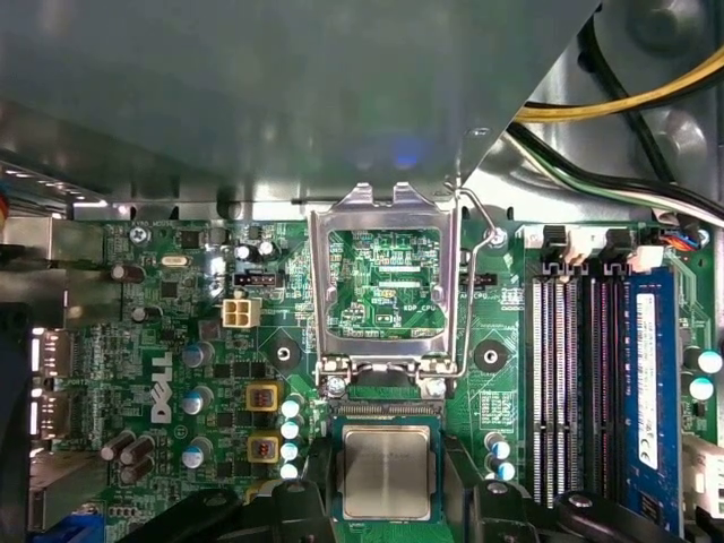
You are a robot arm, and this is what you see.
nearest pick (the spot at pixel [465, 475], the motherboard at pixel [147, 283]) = spot at pixel [465, 475]
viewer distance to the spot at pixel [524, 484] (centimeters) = 16.1
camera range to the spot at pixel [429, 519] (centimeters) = 15.1
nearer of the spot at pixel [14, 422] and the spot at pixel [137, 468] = spot at pixel [14, 422]
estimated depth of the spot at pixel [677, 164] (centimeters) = 17.2
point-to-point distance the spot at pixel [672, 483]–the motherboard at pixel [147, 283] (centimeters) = 18.6
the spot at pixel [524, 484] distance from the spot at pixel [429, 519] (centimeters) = 3.8
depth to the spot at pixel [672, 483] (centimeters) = 12.8
